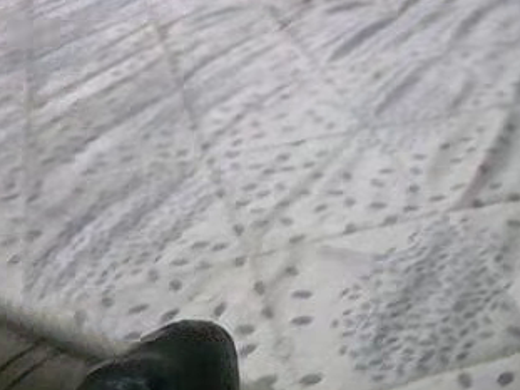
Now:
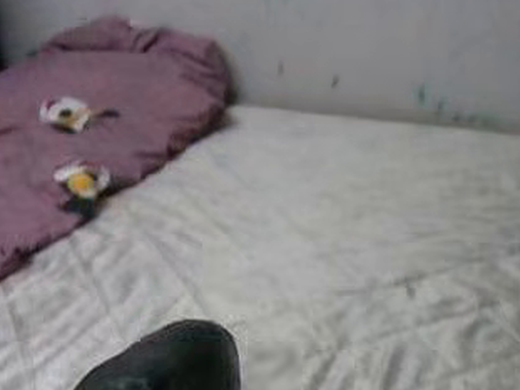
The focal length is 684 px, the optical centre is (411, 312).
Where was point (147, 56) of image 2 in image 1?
out of view
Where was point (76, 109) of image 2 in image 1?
out of view
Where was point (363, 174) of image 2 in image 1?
out of view
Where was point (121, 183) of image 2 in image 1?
out of view
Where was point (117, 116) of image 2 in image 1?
out of view
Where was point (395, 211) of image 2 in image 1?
out of view
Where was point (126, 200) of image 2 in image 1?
out of view
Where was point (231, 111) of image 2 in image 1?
out of view
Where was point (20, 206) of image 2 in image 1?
out of view
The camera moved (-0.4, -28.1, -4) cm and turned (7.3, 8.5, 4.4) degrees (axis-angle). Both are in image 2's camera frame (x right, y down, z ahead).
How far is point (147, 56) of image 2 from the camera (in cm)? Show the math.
Same point in image 1: out of view, so can't triangulate
Depth ≈ 134.4 cm
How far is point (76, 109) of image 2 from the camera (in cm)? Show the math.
Same point in image 1: out of view, so can't triangulate
Depth ≈ 123.8 cm
